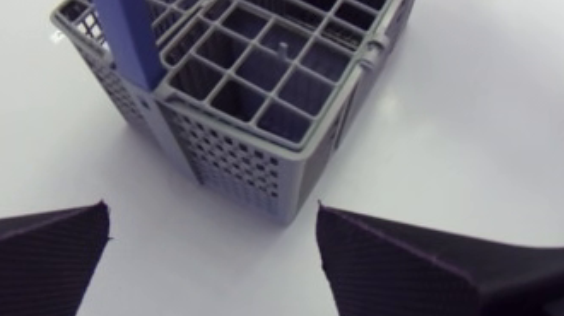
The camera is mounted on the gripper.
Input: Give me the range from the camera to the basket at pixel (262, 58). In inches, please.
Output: ~6.0 inches
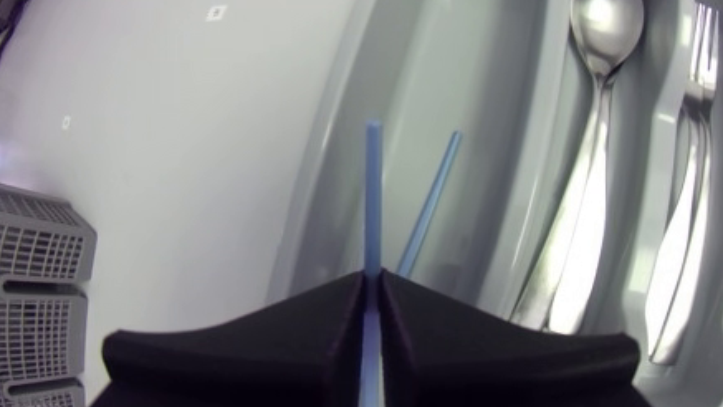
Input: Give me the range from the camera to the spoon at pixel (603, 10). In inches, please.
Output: ~5.7 inches
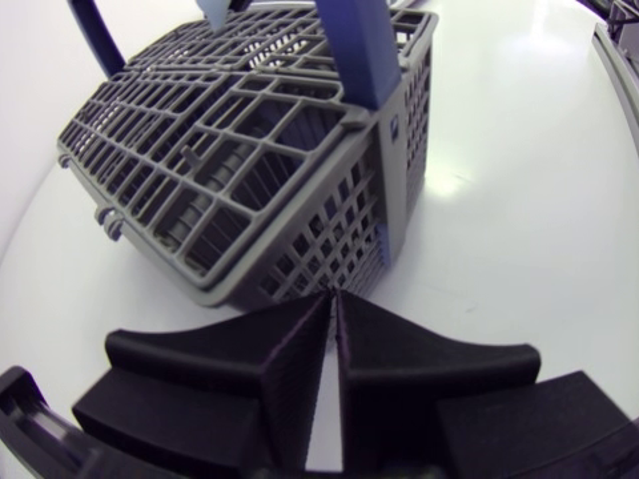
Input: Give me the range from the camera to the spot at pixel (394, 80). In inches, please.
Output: ~3.5 inches
